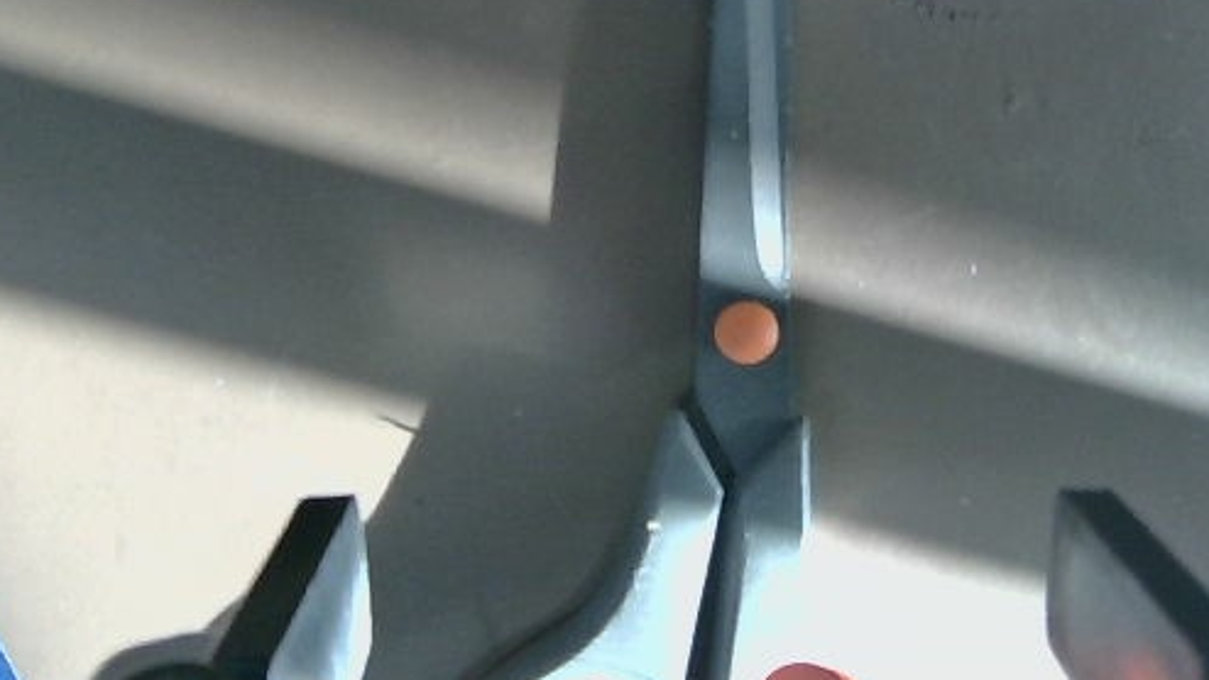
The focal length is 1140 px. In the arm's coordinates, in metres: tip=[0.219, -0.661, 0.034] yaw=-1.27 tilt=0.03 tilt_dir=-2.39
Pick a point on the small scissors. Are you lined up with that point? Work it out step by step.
Small scissors: pixel (742, 387)
Spot straight below the gripper: (698, 452)
Error right in the picture ~ 0.007 m
Error up in the picture ~ 0.009 m
Picture right, in the arm's axes = (cos(yaw), sin(yaw)) = (cos(-1.27), sin(-1.27)) = (0.296, -0.955)
Picture up, in the arm's axes = (-sin(yaw), cos(yaw)) = (0.955, 0.296)
Move = error right * picture right + error up * picture up = 0.007 * (0.296, -0.955) + 0.009 * (0.955, 0.296) = (0.011, -0.004) m
New position = tip + move = (0.219, -0.661) + (0.011, -0.004) = (0.230, -0.665) m
Distance to move = sqrt(0.011**2 + (-0.004)**2) = 0.012 m
Lined up (within 0.02 m)? 0.012 < 0.02, so yes
